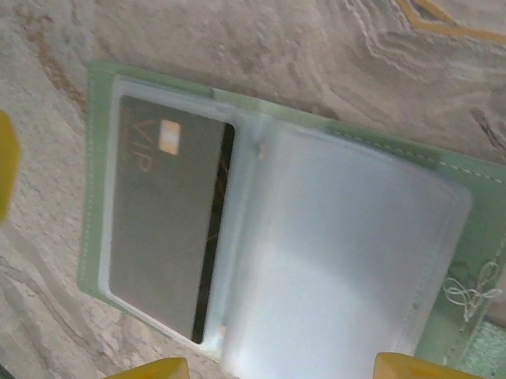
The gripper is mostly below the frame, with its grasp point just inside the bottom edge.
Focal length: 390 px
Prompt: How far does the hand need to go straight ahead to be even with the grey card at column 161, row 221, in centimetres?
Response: Approx. 7.9 cm.

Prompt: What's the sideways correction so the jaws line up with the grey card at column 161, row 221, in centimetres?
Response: Left by 4.9 cm.

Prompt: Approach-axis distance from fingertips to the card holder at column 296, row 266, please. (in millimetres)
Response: Approx. 47 mm.

